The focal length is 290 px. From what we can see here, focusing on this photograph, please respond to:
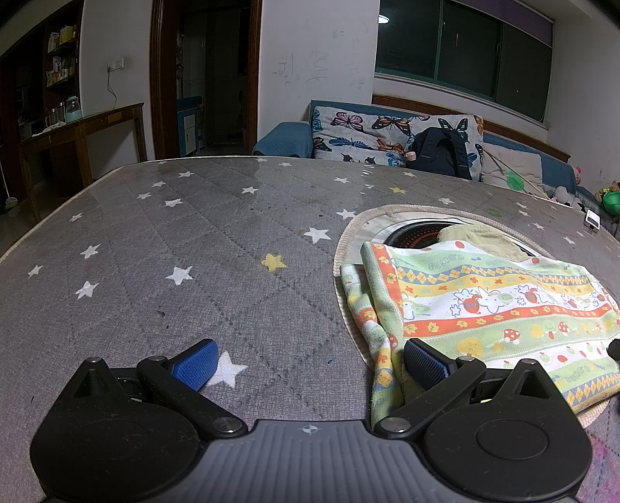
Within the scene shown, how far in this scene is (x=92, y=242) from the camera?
242 millimetres

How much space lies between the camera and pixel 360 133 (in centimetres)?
156.6

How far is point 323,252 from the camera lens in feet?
0.796

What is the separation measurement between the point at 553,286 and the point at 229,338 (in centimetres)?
26.8

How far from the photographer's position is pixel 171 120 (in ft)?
6.222

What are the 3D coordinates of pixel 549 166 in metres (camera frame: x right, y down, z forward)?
(1.925, -0.883, 1.621)

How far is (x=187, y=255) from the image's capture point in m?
0.230

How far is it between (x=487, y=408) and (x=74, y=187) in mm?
2821

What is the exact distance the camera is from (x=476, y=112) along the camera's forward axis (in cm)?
198.4

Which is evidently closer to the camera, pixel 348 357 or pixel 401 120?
pixel 348 357

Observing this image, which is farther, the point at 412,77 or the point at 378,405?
the point at 412,77

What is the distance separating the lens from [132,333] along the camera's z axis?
15.8cm

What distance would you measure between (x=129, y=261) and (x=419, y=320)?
232mm

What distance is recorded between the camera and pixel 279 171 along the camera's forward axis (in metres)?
0.422

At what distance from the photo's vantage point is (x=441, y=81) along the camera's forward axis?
2108mm

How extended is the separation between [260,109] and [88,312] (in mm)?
1963

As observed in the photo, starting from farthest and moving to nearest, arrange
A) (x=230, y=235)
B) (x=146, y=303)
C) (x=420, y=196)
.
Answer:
(x=420, y=196)
(x=230, y=235)
(x=146, y=303)

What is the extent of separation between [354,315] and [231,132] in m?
3.692

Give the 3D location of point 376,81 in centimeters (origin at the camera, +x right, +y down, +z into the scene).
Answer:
(50.3, -146.8, 181.2)

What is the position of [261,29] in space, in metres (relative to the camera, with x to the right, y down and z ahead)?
(-0.313, -1.609, 1.378)

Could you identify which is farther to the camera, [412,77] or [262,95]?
[412,77]

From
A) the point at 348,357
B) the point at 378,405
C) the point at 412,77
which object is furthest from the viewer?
the point at 412,77

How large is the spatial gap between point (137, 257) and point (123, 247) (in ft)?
0.097
